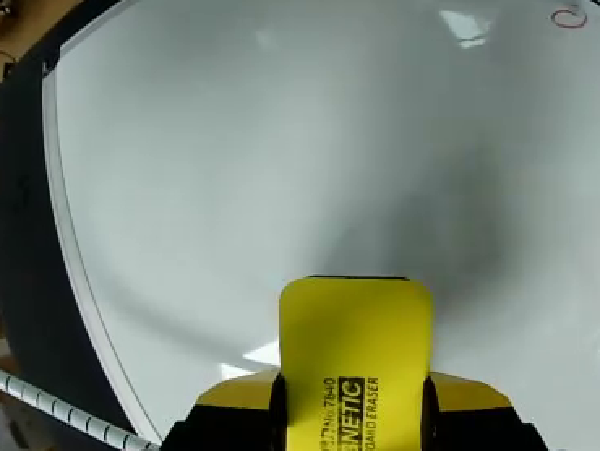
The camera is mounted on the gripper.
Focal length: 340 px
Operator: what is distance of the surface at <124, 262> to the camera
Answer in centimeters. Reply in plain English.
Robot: In this image, the depth of the surface at <124, 262> is roughly 18.3 cm.
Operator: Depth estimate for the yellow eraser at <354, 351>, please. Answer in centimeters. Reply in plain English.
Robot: Measured from the camera, the yellow eraser at <354, 351> is 10.1 cm away.
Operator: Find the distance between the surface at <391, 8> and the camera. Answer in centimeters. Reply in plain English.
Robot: The z-distance from the camera to the surface at <391, 8> is 17.1 cm.
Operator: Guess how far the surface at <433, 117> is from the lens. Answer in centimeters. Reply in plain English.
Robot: The z-distance from the camera to the surface at <433, 117> is 16.3 cm.
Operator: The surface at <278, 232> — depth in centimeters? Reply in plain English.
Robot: The z-distance from the camera to the surface at <278, 232> is 17.0 cm.
